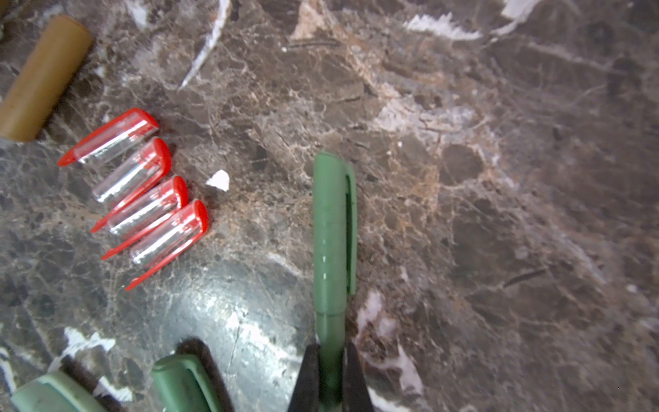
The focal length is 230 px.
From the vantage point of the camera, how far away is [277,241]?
102mm

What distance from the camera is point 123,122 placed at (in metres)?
0.101

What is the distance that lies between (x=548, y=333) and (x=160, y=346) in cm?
16.9

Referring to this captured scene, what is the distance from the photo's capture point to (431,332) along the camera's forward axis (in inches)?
3.80

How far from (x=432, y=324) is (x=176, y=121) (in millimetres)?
141

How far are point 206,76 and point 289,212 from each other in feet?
0.226

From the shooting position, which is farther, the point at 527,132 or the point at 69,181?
the point at 69,181

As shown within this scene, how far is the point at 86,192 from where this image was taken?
11.2 cm

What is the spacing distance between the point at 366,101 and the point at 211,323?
0.380ft

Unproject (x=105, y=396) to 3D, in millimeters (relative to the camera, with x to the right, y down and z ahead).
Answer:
(-109, 88, 113)

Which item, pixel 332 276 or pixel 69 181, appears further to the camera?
pixel 69 181

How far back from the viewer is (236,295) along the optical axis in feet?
0.344

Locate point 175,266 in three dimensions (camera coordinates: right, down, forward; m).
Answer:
(-0.071, 0.026, 0.108)

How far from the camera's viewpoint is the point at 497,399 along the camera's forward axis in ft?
0.310

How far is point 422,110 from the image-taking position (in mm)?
95

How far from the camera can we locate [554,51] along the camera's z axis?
90 millimetres
